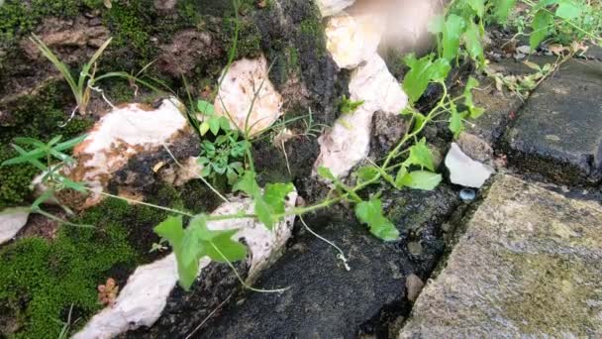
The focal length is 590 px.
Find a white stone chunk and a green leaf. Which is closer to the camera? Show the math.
White stone chunk: pixel (123, 142), depth ≈ 50.6 cm
Green leaf: pixel (176, 244), depth ≈ 43.9 cm
Depths: 43.9 < 50.6
Answer: green leaf
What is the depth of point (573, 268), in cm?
55.7
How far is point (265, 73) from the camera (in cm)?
61.5
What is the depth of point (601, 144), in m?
0.741
